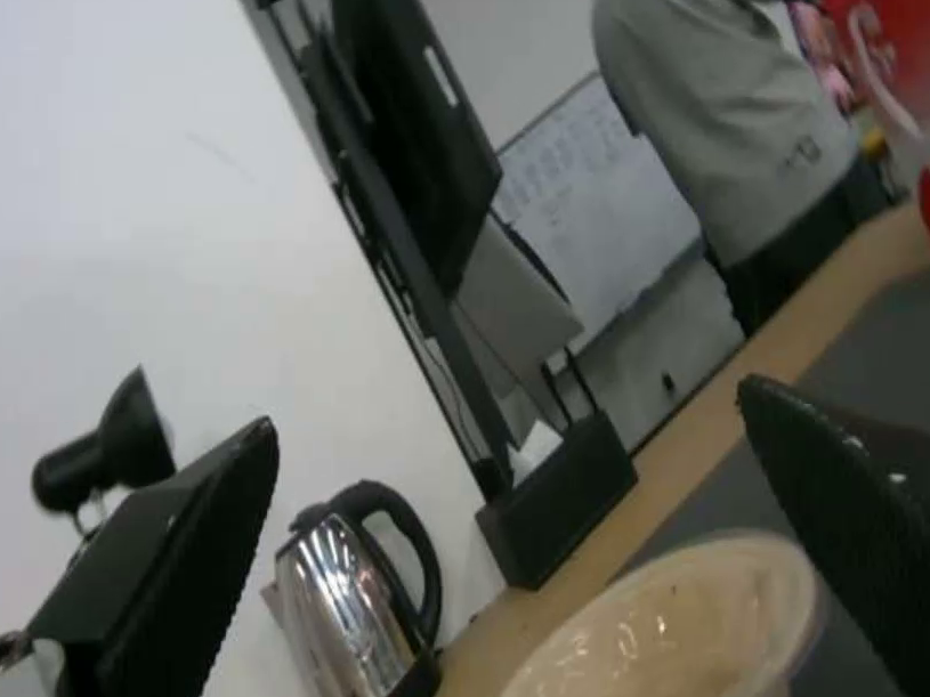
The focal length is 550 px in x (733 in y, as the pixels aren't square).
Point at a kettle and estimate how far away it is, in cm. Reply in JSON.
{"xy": [339, 601], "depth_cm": 66.9}
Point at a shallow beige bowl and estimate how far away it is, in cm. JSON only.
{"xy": [677, 662], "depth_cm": 32.9}
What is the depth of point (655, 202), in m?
2.912
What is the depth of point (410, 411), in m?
0.850
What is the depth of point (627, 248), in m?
2.878
